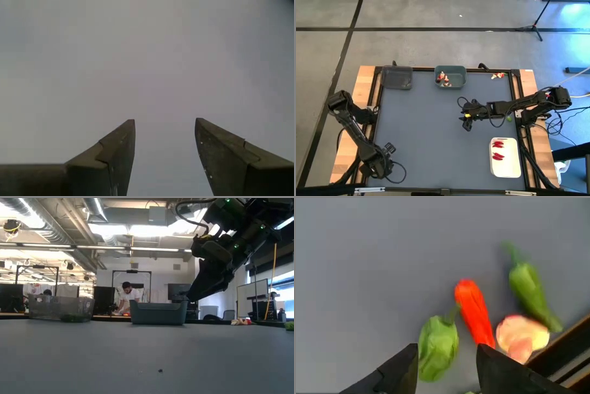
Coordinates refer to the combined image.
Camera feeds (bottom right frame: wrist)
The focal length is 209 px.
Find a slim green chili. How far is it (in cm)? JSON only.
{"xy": [530, 293], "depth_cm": 12.6}
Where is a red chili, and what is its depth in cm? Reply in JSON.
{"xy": [473, 313], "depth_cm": 12.5}
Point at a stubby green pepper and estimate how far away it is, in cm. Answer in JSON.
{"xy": [437, 346], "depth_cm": 12.0}
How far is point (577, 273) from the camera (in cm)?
14.3
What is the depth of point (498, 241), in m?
0.123
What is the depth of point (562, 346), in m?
0.155
